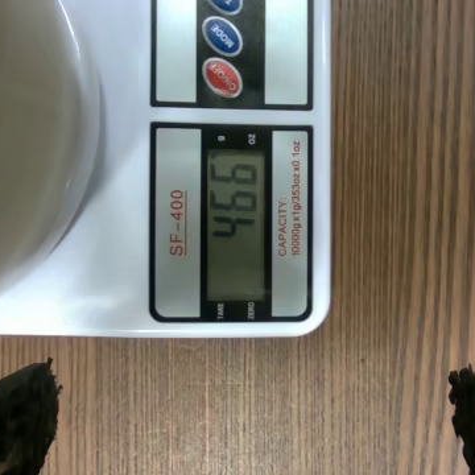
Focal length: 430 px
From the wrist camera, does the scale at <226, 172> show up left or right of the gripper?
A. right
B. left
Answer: B.
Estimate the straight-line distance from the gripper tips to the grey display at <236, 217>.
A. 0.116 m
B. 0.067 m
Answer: B.
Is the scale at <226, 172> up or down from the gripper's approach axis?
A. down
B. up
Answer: B.
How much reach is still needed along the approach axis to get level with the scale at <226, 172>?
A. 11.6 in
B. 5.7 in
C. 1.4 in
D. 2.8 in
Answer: D.
